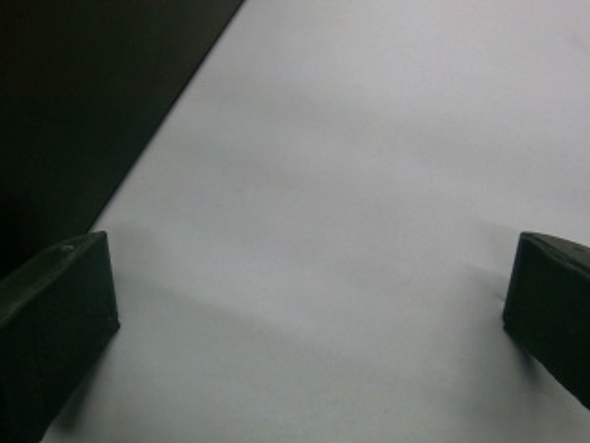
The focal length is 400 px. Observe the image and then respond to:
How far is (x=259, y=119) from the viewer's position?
12.2 cm

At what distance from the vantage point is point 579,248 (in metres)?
0.077

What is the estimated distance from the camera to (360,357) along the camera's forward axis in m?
0.092

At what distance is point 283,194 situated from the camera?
0.110 metres

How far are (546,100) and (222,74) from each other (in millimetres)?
102

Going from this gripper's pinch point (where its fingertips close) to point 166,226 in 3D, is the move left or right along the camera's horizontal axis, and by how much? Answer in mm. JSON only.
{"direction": "left", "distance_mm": 38}

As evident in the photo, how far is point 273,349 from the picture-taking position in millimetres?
92

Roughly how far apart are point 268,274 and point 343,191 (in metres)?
0.031

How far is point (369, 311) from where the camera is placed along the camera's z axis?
9.7 centimetres

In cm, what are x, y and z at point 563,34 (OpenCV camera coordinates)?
(9.1, -6.4, 14.0)

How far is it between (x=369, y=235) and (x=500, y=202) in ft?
0.124

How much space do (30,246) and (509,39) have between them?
6.15 inches

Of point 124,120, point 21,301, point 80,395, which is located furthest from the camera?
point 124,120

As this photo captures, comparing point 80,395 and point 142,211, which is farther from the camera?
point 142,211

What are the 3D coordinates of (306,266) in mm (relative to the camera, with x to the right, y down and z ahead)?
(3, 11, 101)

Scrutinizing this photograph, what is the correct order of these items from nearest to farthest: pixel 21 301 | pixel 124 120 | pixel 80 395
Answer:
pixel 21 301
pixel 80 395
pixel 124 120

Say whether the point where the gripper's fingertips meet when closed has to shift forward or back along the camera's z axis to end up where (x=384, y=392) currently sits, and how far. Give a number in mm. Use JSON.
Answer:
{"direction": "back", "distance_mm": 23}

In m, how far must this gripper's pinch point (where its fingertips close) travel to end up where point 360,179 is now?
0.025

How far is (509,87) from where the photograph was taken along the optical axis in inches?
5.09

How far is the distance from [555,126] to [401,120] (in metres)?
0.046

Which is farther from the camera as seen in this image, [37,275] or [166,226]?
[166,226]

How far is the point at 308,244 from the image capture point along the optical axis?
10.4cm

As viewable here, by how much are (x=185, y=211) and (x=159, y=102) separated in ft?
0.110

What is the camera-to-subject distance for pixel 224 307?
0.316 feet

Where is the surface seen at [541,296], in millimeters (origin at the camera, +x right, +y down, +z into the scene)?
(47, 14, 78)

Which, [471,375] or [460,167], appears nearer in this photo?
[471,375]

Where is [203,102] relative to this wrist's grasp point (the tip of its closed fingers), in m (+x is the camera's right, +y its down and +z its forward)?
(-0.032, -0.046, 0.011)
